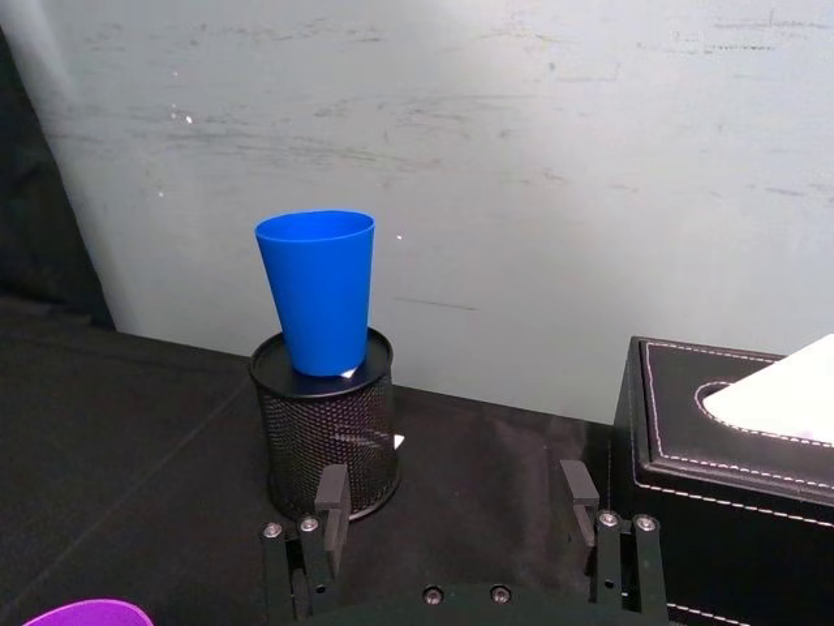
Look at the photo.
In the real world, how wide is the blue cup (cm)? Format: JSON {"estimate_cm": 5.0}
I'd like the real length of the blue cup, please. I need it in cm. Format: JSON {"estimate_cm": 9.5}
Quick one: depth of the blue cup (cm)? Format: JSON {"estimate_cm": 24.8}
